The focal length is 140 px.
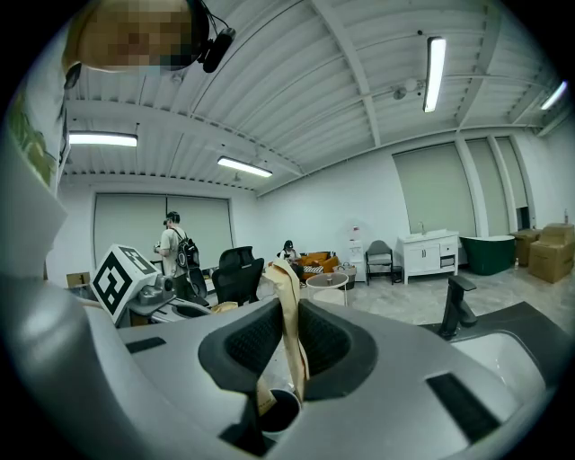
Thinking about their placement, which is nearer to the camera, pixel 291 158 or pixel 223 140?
pixel 223 140

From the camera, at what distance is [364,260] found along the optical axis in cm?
268.3

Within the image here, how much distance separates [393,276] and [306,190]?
10.011ft

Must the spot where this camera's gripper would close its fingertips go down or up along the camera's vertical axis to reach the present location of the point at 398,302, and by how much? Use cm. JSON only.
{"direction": "down", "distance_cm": 98.6}

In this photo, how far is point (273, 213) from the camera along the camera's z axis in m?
4.464

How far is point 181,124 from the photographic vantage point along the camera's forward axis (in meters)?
1.293

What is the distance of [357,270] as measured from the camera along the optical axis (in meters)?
2.753

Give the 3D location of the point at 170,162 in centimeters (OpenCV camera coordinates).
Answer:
(-251.0, -148.5, 211.8)

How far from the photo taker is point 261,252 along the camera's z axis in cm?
468.3

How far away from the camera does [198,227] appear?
3367mm

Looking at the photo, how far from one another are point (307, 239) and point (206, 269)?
9.890 ft

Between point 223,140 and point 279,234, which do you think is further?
point 279,234

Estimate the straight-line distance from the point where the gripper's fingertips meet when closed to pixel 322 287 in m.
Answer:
1.849

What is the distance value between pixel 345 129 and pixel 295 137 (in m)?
1.015

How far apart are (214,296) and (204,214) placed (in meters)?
2.250

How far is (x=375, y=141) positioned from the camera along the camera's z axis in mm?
2238

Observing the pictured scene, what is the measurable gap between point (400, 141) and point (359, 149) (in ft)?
3.038

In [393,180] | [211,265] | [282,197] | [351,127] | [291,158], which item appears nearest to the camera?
[351,127]

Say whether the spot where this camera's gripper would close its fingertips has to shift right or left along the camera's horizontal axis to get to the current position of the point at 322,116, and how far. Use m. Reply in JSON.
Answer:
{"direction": "right", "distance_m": 0.540}

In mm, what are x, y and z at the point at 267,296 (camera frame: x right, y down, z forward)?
(-505, 1414, 2832)

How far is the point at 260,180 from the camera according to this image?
13.261 ft

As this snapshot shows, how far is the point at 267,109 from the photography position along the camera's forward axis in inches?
62.64

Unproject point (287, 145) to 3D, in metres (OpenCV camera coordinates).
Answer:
(-0.046, -1.832, 2.554)

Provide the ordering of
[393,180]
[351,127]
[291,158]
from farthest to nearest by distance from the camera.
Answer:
1. [291,158]
2. [393,180]
3. [351,127]

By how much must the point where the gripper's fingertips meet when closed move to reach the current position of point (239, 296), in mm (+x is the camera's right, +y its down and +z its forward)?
(-471, 542, 1071)

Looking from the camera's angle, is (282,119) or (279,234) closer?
(282,119)

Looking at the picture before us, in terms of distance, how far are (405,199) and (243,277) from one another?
3357 millimetres
